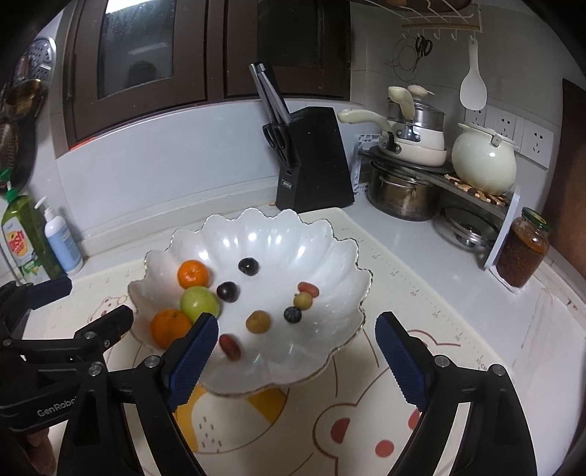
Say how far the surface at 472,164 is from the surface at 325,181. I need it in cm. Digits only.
31.8

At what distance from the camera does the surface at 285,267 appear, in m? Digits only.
0.341

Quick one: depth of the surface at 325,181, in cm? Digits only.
45.7

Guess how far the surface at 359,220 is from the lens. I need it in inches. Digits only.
19.1

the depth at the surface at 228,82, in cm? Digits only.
40.0

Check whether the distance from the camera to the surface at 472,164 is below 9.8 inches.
no

